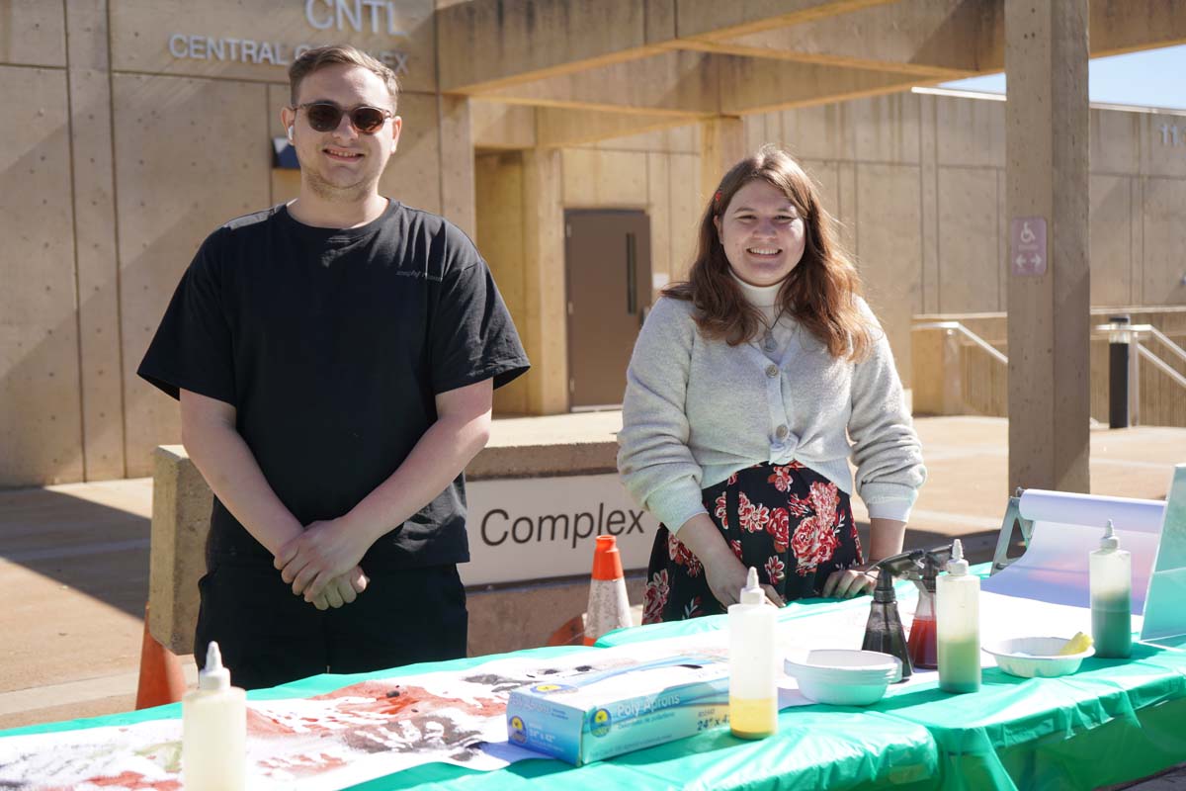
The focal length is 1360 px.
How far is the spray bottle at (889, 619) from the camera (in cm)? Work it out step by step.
Edge pixels: (912, 551), (900, 681)
Physical size ≈ 22.9 cm
Apparent size = √((912 − 900)² + (681 − 551)²) = 131 px
Distance from the camera = focal length × physical size ÷ apparent size = 1360 × 22.9 ÷ 131 = 237.7 cm
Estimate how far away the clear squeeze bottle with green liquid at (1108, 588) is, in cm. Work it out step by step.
Edge pixels: (1109, 519), (1113, 658)
Physical size ≈ 25.9 cm
Apparent size = √((1113 − 1109)² + (658 − 519)²) = 139 px
Distance from the camera = focal length × physical size ÷ apparent size = 1360 × 25.9 ÷ 139 = 253.4 cm
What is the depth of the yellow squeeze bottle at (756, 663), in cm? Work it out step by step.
Edge pixels: (753, 567), (753, 739)
Physical size ≈ 25.5 cm
Apparent size = 739 − 567 = 172 px
Distance from the camera = focal length × physical size ÷ apparent size = 1360 × 25.5 ÷ 172 = 201.6 cm
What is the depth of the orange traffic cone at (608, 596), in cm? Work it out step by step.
Edge pixels: (597, 537), (609, 632)
Physical size ≈ 27.2 cm
Apparent size = √((609 − 597)² + (632 − 537)²) = 96 px
Distance from the camera = focal length × physical size ÷ apparent size = 1360 × 27.2 ÷ 96 = 385.3 cm
